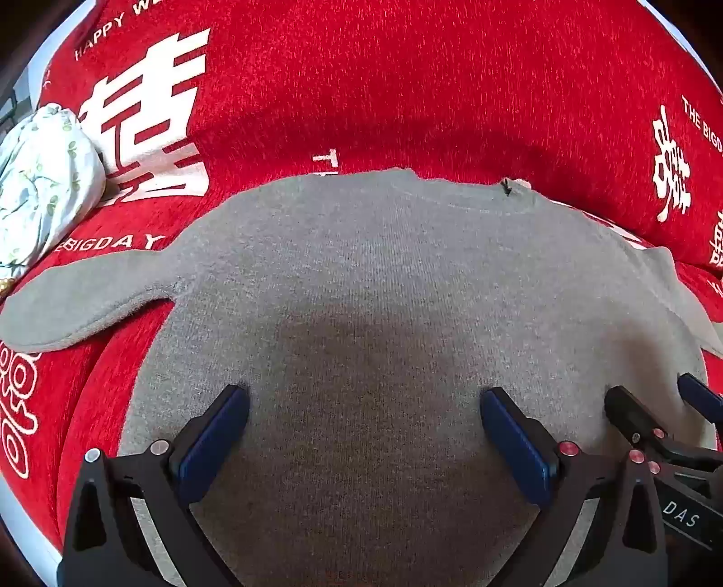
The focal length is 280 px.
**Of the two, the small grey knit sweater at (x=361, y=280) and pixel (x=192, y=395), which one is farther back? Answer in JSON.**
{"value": "small grey knit sweater at (x=361, y=280)"}

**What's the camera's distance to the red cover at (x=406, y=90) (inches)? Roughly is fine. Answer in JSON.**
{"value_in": 9}

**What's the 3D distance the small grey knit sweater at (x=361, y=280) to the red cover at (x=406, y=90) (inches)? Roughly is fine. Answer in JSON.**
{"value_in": 9}

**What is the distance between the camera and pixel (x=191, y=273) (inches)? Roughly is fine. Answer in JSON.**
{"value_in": 6}

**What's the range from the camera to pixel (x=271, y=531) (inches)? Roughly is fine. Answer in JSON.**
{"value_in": 3}

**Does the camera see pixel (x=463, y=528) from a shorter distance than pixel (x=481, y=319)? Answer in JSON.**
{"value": true}

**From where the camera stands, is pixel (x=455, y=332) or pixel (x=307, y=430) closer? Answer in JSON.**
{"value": "pixel (x=307, y=430)"}

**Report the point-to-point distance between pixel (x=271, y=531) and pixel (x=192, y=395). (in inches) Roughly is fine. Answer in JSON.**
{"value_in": 3}

